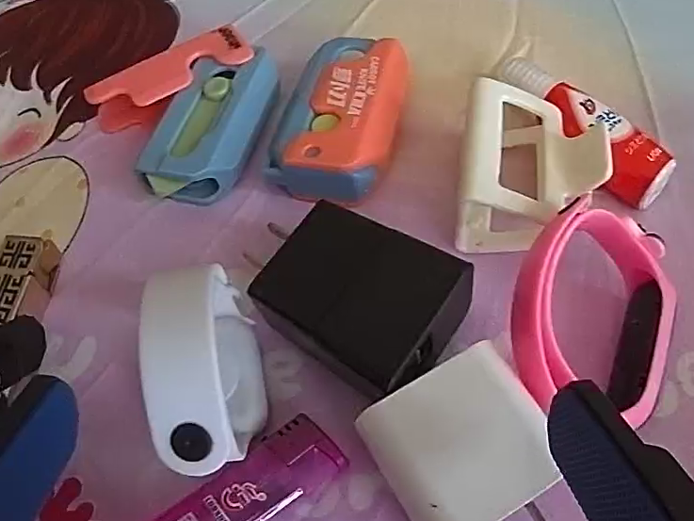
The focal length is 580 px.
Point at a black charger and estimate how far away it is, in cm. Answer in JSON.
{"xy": [358, 301], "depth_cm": 14.8}
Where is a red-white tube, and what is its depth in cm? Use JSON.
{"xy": [626, 140], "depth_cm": 17.6}
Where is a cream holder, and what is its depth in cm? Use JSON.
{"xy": [524, 161], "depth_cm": 17.3}
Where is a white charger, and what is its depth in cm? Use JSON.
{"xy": [453, 457], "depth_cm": 12.3}
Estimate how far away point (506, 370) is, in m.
0.134
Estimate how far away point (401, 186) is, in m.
0.199
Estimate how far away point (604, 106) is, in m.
0.186
